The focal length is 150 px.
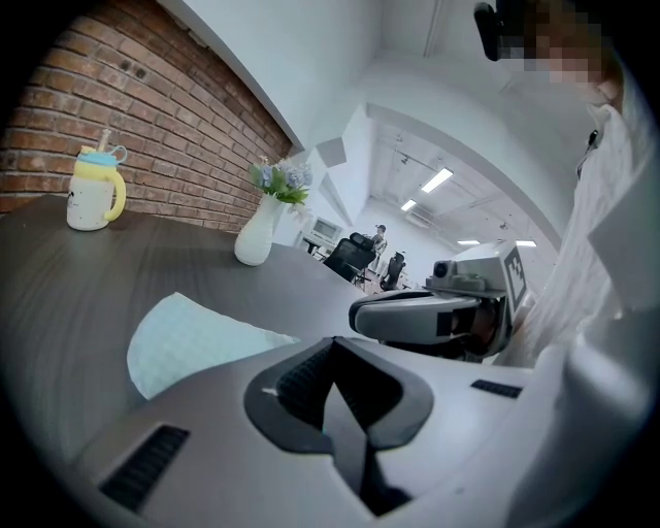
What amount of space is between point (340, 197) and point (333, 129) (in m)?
1.548

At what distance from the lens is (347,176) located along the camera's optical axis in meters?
2.296

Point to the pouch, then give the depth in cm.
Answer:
(195, 344), 14.5 cm

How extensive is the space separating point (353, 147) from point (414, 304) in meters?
1.690

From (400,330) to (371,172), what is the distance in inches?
194.23

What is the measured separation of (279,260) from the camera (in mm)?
583

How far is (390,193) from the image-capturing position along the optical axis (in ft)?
15.694

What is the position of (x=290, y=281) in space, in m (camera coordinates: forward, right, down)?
(0.465, -0.124, 0.056)

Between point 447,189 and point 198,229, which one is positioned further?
point 447,189

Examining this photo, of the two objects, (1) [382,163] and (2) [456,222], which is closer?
(1) [382,163]

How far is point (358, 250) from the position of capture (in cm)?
188.1

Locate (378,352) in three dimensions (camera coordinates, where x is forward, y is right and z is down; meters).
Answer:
(0.079, 0.027, 0.051)

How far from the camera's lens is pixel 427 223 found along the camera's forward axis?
4572mm

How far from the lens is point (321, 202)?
91.74 inches

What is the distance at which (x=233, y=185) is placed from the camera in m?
0.819

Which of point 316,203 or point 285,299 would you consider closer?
point 285,299

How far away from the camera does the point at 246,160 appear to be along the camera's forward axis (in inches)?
31.62

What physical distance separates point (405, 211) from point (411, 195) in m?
0.576
